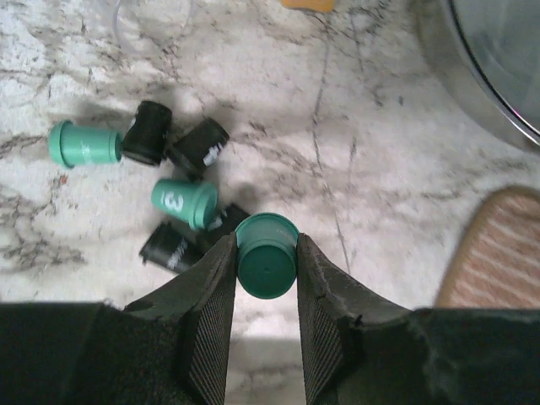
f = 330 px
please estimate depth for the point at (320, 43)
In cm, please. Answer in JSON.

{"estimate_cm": 25.8}

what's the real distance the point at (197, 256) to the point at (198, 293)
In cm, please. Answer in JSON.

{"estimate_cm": 17.0}

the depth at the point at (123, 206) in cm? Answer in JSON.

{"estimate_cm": 26.7}

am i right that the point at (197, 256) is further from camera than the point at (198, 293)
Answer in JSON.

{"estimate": true}

